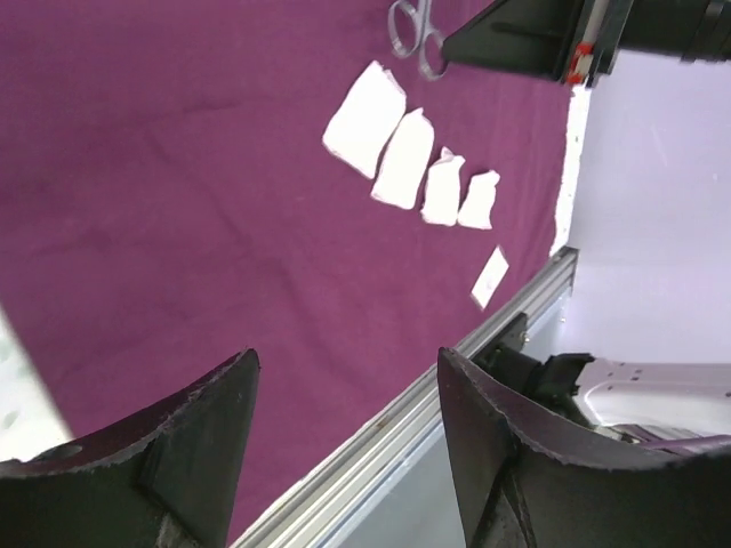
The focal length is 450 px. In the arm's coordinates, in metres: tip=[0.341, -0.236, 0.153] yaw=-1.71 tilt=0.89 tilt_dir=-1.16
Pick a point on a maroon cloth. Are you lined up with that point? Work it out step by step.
Maroon cloth: at (184, 227)
Spot straight below the gripper: (166, 249)
Error right in the image: about 0.011 m
Error up in the image: about 0.010 m
Image right, in the arm's axes = (cos(yaw), sin(yaw)) = (cos(-1.71), sin(-1.71)) = (-0.139, -0.990)
Image up, in the arm's axes = (-sin(yaw), cos(yaw)) = (0.990, -0.139)
Move = error right * image right + error up * image up = 0.011 * (-0.139, -0.990) + 0.010 * (0.990, -0.139) = (0.008, -0.012) m
Goal = tip + move = (0.341, -0.236) + (0.008, -0.012) = (0.349, -0.248) m
Distance to move = sqrt(0.008^2 + (-0.012)^2) = 0.014 m
Lined up (within 0.02 m)? 0.014 < 0.02, so yes
